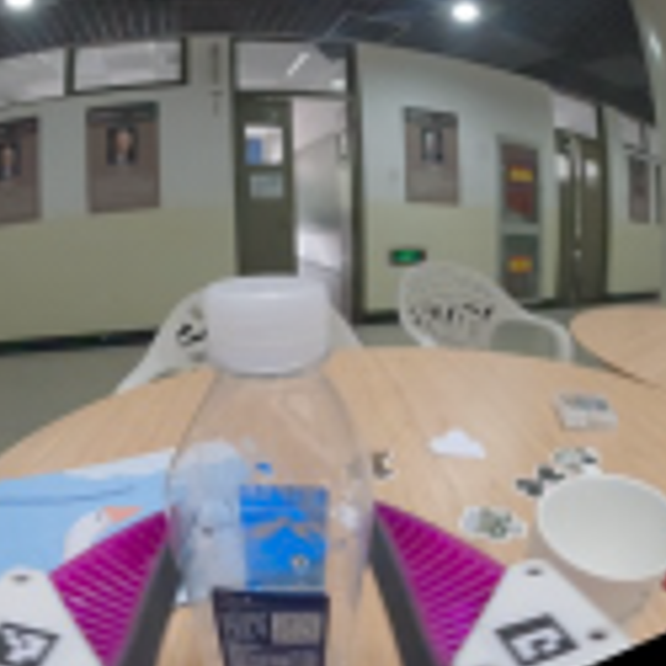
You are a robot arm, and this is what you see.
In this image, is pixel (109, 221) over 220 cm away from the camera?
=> yes
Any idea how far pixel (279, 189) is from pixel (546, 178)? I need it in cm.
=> 314 cm
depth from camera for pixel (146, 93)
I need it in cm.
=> 322 cm
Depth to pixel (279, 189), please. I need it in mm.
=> 3900 mm
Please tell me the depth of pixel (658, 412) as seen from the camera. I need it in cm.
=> 52 cm
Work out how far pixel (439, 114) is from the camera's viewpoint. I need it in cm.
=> 417 cm
